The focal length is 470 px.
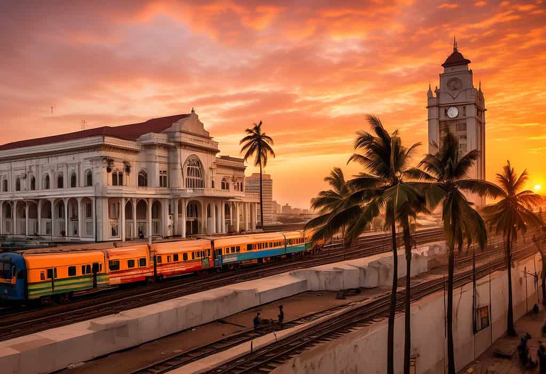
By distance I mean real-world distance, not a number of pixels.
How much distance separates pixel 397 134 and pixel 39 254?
20359mm

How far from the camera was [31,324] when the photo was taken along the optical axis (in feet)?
73.0

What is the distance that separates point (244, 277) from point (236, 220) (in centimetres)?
4211

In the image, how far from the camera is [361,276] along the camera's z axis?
32719mm

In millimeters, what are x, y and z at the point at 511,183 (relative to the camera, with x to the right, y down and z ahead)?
(13851, -217, 27328)

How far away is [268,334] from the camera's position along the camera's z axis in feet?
69.3

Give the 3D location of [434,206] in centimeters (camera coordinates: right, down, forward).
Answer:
(567, 67, 1645)

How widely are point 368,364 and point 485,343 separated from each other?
42.9ft

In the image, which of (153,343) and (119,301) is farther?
(119,301)

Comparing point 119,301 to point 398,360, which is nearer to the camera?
point 398,360

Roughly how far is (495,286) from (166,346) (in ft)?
71.8

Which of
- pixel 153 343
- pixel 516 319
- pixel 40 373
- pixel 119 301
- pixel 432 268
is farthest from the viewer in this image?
pixel 432 268

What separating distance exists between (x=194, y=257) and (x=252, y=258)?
7.47 meters

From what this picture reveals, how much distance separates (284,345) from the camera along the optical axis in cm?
1958

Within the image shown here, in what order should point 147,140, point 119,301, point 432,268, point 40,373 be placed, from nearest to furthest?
1. point 40,373
2. point 119,301
3. point 432,268
4. point 147,140

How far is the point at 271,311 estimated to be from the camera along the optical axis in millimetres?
25516

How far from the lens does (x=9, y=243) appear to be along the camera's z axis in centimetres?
6138

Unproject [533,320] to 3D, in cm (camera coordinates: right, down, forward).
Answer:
(1955, 1000, 3519)

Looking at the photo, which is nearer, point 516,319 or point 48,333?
point 48,333

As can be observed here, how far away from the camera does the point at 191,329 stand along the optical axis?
2236cm

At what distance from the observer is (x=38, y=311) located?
2519 centimetres

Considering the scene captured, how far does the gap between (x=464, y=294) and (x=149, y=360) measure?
17.9 metres

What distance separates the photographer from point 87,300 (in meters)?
28.2
